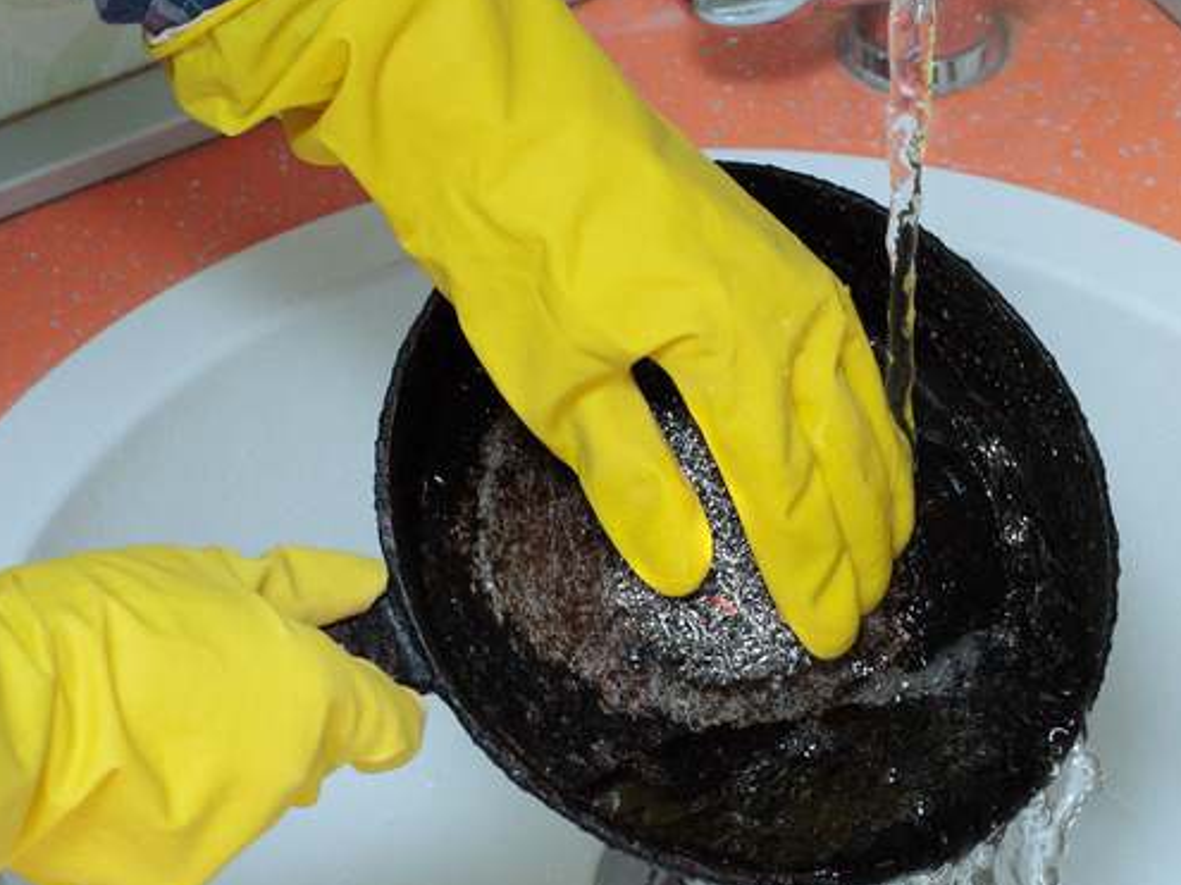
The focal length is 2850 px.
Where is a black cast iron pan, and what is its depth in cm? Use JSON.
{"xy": [757, 695], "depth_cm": 94.6}
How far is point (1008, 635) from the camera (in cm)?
91.3
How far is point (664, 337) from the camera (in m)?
0.87
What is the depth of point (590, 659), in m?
0.94
